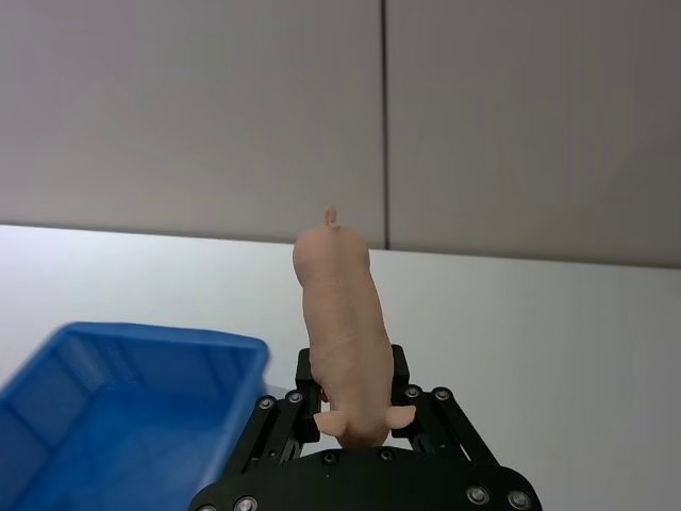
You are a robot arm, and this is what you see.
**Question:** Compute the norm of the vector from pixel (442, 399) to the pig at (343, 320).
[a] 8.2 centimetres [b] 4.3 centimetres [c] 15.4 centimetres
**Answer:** [b] 4.3 centimetres

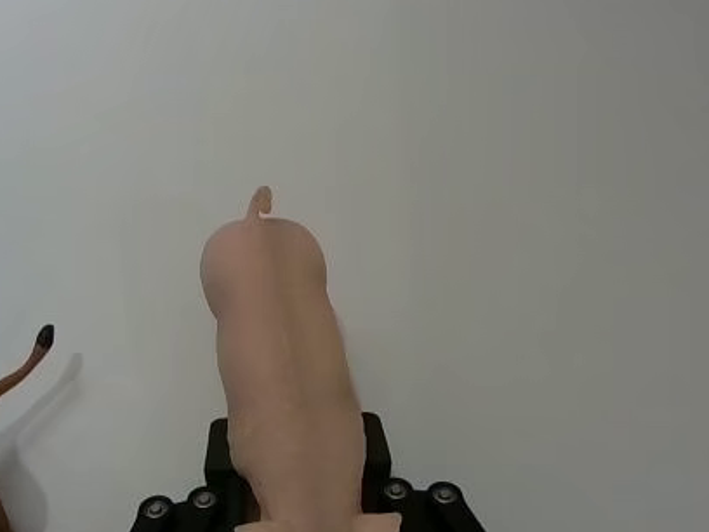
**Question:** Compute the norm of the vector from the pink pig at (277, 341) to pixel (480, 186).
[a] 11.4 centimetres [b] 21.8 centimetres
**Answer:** [a] 11.4 centimetres

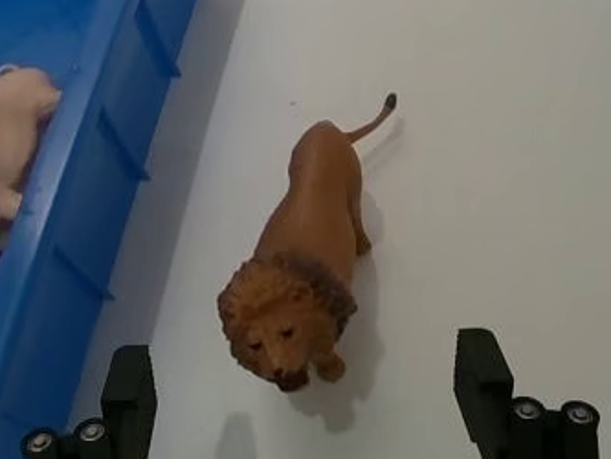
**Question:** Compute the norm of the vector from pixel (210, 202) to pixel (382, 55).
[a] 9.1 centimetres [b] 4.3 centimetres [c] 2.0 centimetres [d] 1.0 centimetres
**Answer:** [a] 9.1 centimetres

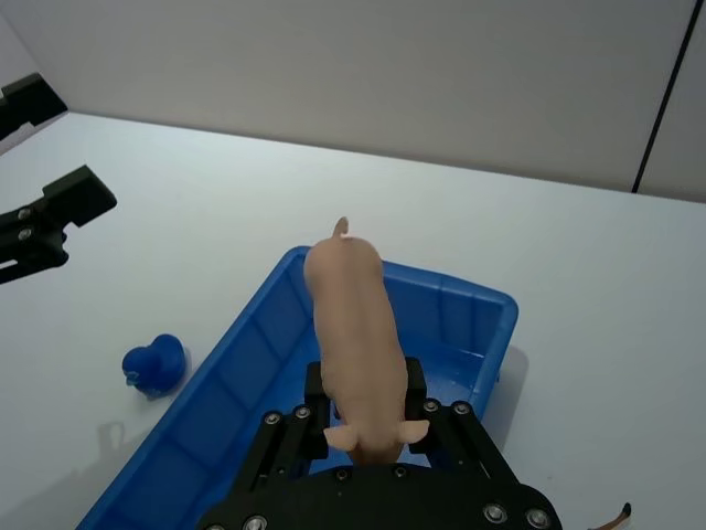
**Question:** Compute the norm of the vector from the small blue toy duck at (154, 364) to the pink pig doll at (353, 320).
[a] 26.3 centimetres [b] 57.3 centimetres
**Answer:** [a] 26.3 centimetres

